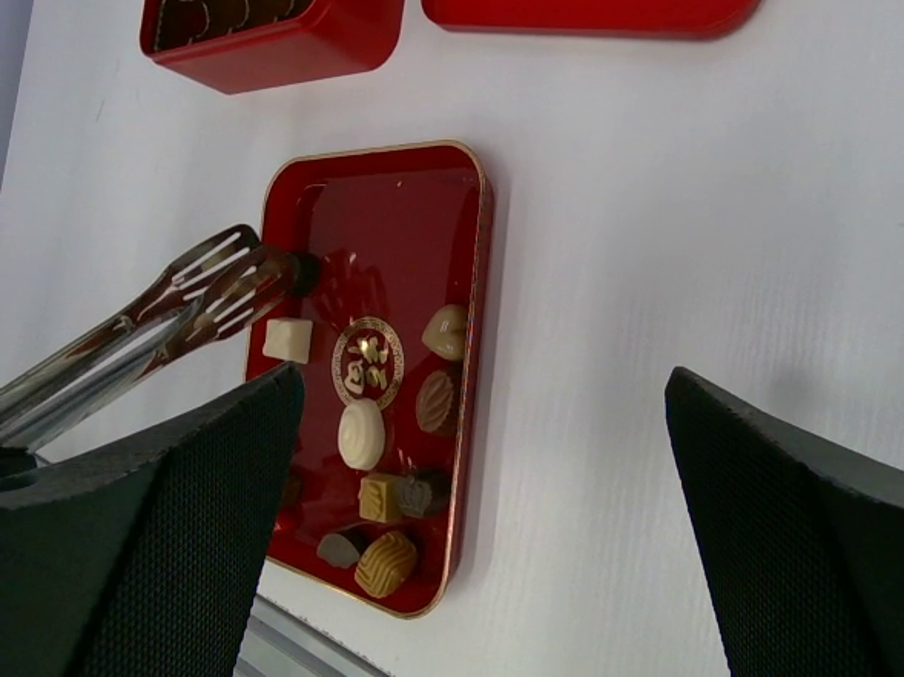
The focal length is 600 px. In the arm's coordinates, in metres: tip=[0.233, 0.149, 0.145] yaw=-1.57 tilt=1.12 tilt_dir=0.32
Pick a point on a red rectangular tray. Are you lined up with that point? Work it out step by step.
Red rectangular tray: pixel (346, 33)
Where the gripper would land if lowered vertically: (652, 389)
Gap right in the picture: about -0.152 m
Gap up in the picture: about 0.197 m
Picture right, in the arm's axes = (cos(yaw), sin(yaw)) = (cos(-1.57), sin(-1.57)) = (0.001, -1.000)
Picture up, in the arm's axes = (-sin(yaw), cos(yaw)) = (1.000, 0.001)
Move = gap right * picture right + gap up * picture up = -0.152 * (0.001, -1.000) + 0.197 * (1.000, 0.001) = (0.197, 0.152) m
New position = tip + move = (0.233, 0.149) + (0.197, 0.152) = (0.430, 0.301) m
Length of the move = sqrt(0.197^2 + 0.152^2) = 0.249 m
Lined up (within 0.02 m)? 0.249 >= 0.02, so no
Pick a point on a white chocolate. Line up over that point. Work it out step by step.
White chocolate: pixel (287, 335)
Where the gripper would land if lowered vertically: (652, 389)
Gap right in the picture: about -0.213 m
Gap up in the picture: about 0.033 m
Picture right, in the arm's axes = (cos(yaw), sin(yaw)) = (cos(-1.57), sin(-1.57)) = (0.001, -1.000)
Picture up, in the arm's axes = (-sin(yaw), cos(yaw)) = (1.000, 0.001)
Move = gap right * picture right + gap up * picture up = -0.213 * (0.001, -1.000) + 0.033 * (1.000, 0.001) = (0.033, 0.213) m
New position = tip + move = (0.233, 0.149) + (0.033, 0.213) = (0.266, 0.362) m
Length of the move = sqrt(0.033^2 + 0.213^2) = 0.216 m
Already lined up (within 0.02 m)? 0.216 >= 0.02, so no
